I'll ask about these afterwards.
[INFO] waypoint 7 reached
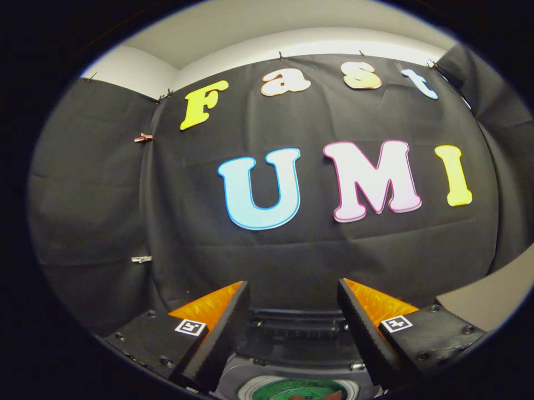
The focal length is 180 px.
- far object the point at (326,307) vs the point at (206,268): point at (206,268)
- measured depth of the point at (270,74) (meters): 0.767
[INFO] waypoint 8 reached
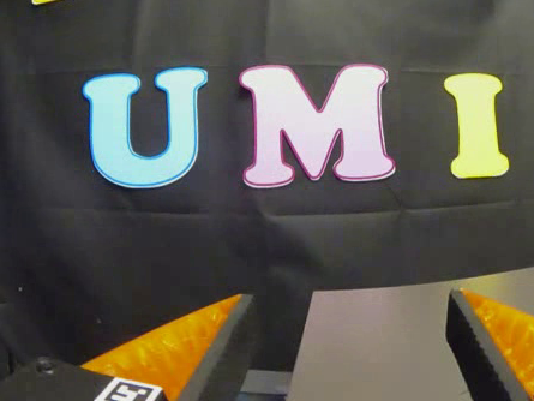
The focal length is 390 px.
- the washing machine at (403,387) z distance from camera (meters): 0.259
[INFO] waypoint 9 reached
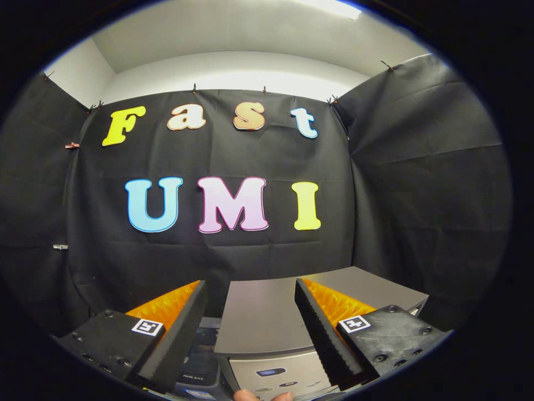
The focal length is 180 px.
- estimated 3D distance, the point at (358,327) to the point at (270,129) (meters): 1.164
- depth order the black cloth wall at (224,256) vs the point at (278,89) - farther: point at (278,89)
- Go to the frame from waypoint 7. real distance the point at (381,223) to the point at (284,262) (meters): 0.397
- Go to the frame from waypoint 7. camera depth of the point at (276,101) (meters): 0.738
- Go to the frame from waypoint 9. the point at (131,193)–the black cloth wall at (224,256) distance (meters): 0.654
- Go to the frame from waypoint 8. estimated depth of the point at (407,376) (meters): 0.275
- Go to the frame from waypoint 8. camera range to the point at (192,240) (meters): 0.952
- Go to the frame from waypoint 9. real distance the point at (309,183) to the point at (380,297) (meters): 0.864
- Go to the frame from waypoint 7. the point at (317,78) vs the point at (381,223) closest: point at (381,223)
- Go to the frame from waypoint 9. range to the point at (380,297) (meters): 0.250
